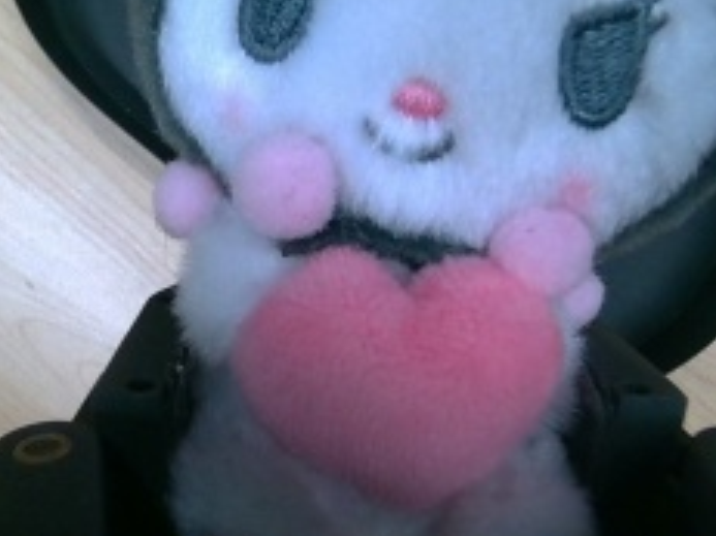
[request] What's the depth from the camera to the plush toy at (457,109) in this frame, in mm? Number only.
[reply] 67
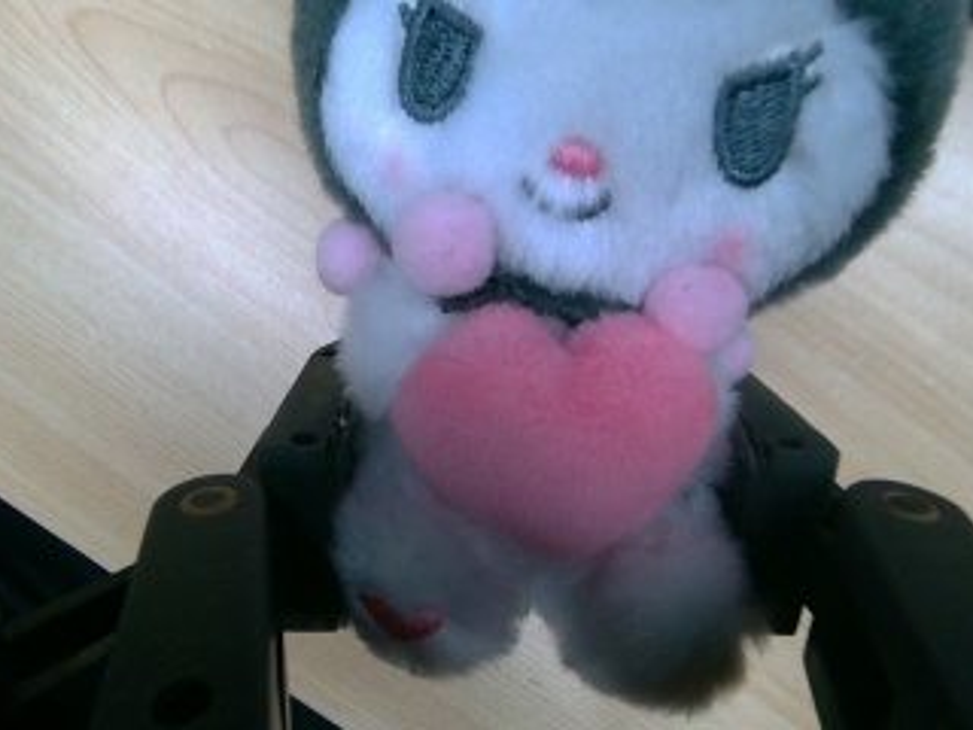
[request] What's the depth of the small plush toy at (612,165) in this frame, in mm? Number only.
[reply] 67
